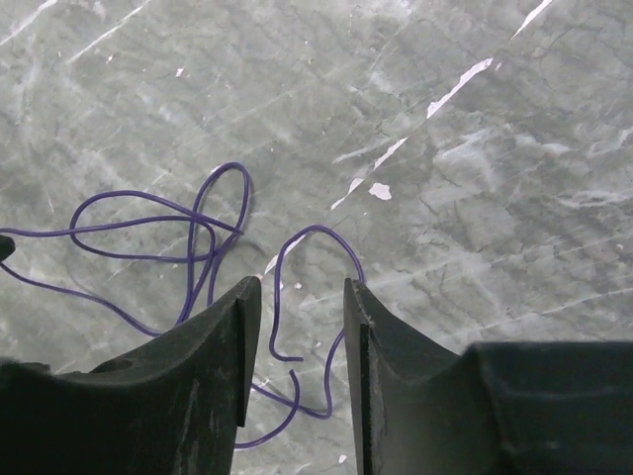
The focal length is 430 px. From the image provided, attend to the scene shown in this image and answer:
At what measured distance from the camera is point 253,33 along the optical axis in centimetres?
18.1

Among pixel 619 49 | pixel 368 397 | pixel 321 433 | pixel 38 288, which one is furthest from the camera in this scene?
pixel 38 288

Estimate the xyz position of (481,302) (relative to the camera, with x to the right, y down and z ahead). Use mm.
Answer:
(64, 25, 167)

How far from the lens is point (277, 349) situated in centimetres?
19.2

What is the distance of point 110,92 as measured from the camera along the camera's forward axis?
203mm

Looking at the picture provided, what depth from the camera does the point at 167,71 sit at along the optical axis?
194mm

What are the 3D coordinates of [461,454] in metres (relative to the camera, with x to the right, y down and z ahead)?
(0.015, 0.023, 0.045)

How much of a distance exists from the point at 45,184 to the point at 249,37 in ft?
0.426

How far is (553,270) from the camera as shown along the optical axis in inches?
6.28

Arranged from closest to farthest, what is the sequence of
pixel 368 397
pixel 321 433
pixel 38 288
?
pixel 368 397 < pixel 321 433 < pixel 38 288

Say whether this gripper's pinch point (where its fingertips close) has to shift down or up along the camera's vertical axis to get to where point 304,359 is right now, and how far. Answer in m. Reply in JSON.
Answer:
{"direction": "down", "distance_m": 0.036}

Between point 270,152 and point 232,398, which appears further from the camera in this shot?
point 270,152

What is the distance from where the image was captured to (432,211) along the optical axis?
0.169m

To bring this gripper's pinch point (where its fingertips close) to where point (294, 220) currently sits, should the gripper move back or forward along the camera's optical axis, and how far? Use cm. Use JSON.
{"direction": "forward", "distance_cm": 3.5}

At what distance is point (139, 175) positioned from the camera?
0.203 metres

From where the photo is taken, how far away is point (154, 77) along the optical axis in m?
0.196

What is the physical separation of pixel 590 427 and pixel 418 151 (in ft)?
0.483

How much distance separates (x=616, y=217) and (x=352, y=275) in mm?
100

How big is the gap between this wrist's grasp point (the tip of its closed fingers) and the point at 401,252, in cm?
4.8

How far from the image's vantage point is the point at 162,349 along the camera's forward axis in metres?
0.085

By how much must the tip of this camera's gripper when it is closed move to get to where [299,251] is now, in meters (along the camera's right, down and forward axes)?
(-0.002, -0.012, 0.036)

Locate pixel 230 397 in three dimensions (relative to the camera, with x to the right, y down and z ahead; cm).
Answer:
(-2.2, 4.1, 11.0)

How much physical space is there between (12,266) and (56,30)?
124mm

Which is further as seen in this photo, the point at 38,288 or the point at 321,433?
the point at 38,288

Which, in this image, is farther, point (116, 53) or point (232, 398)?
point (116, 53)

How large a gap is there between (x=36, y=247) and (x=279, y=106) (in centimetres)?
15.1
